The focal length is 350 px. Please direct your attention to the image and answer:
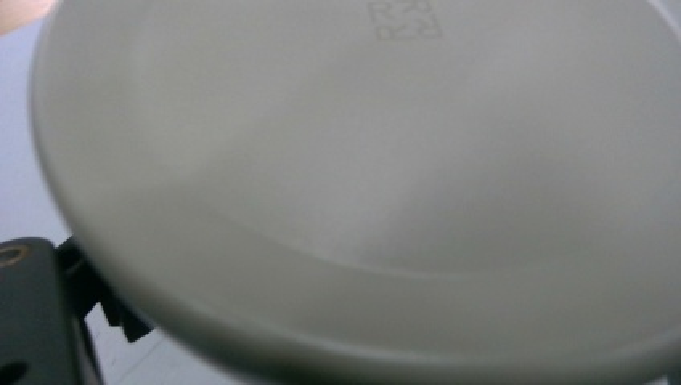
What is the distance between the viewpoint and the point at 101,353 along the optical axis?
0.173m

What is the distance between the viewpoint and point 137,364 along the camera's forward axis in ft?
0.557

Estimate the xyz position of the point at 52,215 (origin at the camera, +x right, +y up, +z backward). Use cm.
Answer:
(-17.4, -1.4, -20.8)

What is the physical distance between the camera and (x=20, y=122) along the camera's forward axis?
239 millimetres

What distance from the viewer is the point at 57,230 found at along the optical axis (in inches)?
8.12

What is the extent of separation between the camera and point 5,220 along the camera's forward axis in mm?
202

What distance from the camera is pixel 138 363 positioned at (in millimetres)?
170

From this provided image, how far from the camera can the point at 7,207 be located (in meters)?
0.205

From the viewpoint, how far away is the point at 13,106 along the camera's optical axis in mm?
247

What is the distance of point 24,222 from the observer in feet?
0.666
